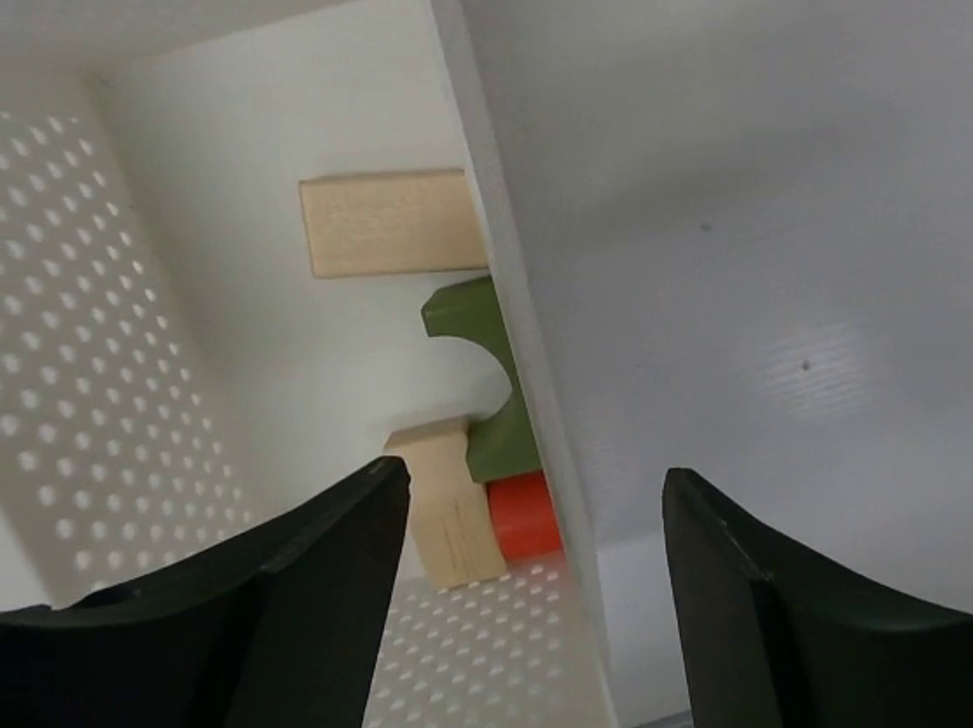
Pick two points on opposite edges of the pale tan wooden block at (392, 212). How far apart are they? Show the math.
Physical size ≈ 3.1 cm
Opposite edges: (390, 172), (396, 274)
Size in the image = √((396 - 390)² + (274 - 172)²) = 102 px
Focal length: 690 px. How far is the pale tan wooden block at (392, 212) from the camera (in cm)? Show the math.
Depth = focal length × physical size / size in the image = 690 × 3.1 / 102 = 21.0 cm
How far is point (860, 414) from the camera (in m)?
0.254
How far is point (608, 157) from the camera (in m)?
0.222
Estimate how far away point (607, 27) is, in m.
0.210
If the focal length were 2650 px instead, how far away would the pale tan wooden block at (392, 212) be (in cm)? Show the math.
Depth = focal length × physical size / size in the image = 2650 × 3.1 / 102 = 80.5 cm
